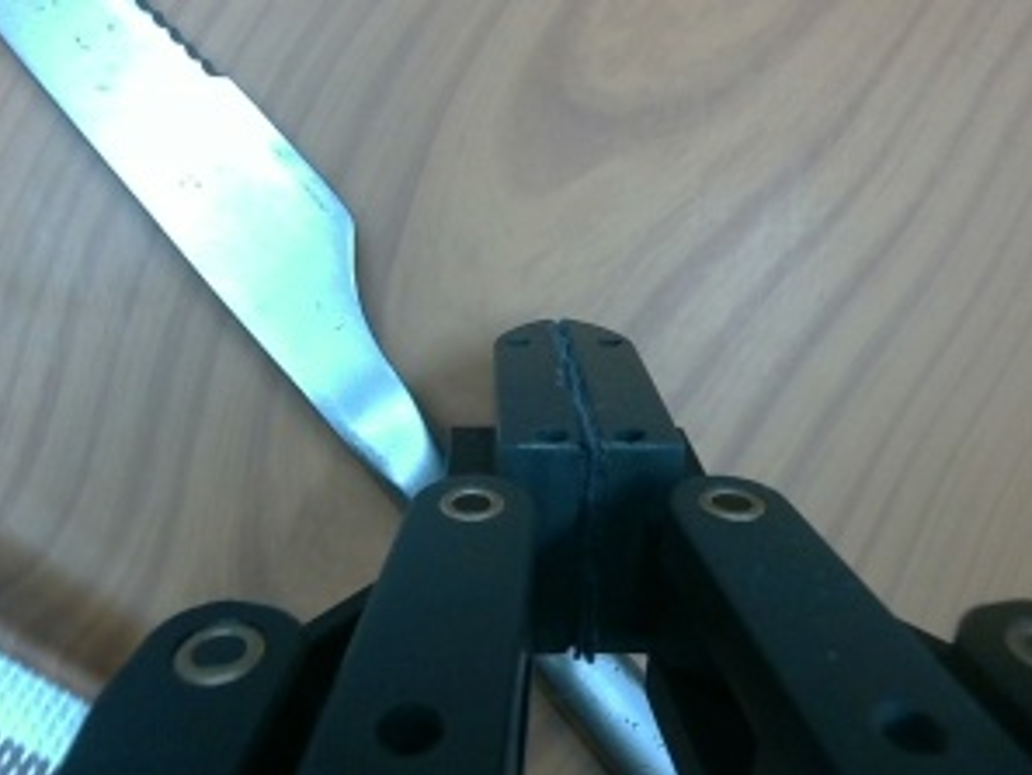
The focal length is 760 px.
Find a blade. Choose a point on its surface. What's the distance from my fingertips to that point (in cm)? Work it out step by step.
Where the fingertips would meet: pixel (571, 430), depth ≈ 11.2 cm
Blade: pixel (220, 178), depth ≈ 10.5 cm
Forward = object depth - fingertip depth = 10.5 - 11.2 = -0.7 cm
Right of the fingertips ≈ -4.9 cm
Down from the fingertips ≈ -3.5 cm
Straight-line distance = √(forward² + right² + down²) = √((-0.7)² + (-4.9)² + (-3.5)²) = 6.1 cm
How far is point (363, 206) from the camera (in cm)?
10.9
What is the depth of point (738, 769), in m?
0.067
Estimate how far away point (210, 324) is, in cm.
10.4
